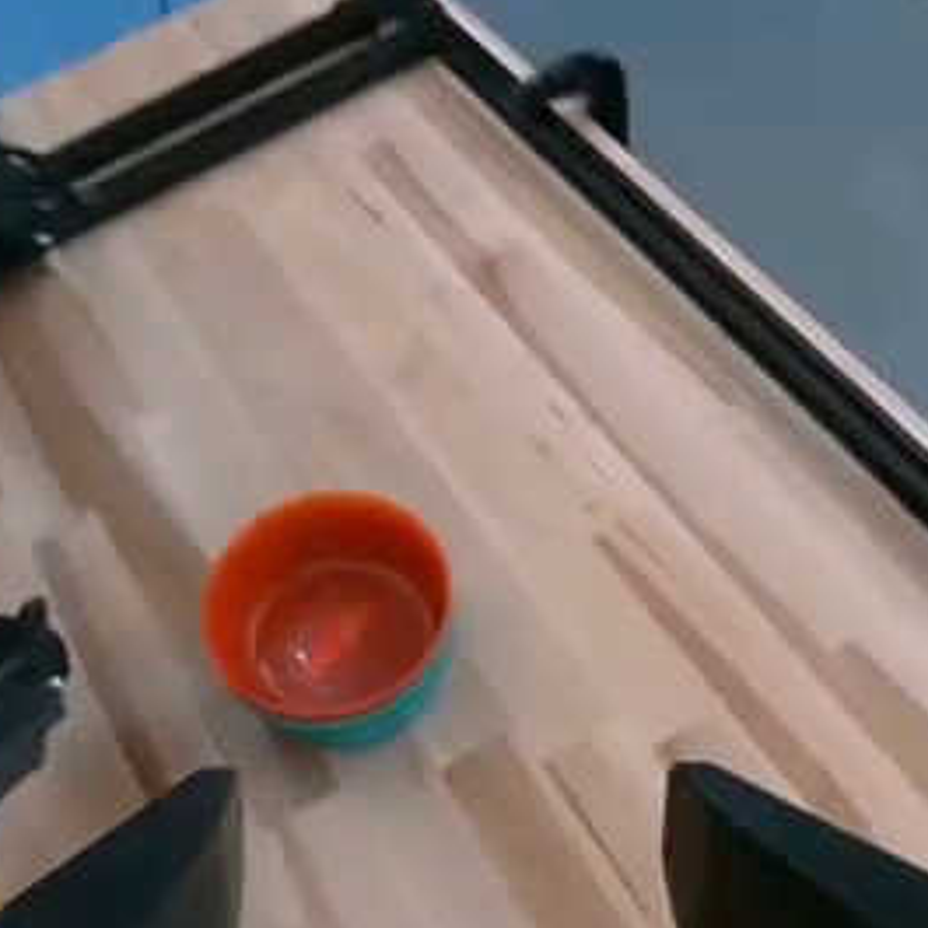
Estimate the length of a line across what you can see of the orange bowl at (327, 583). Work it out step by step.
Physical size ≈ 12.4 cm
Edge pixels: (204, 614), (449, 614)
Apparent size = 449 − 204 = 245 px
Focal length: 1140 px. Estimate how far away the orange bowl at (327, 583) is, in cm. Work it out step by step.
Distance = focal length × physical size / apparent size = 1140 × 12.4 / 245 = 57.7 cm
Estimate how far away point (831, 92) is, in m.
2.045
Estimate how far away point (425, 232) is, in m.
0.745
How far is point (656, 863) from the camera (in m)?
0.519
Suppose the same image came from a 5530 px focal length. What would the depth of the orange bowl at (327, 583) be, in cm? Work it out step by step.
Distance = focal length × physical size / apparent size = 5530 × 12.4 / 245 = 279.9 cm
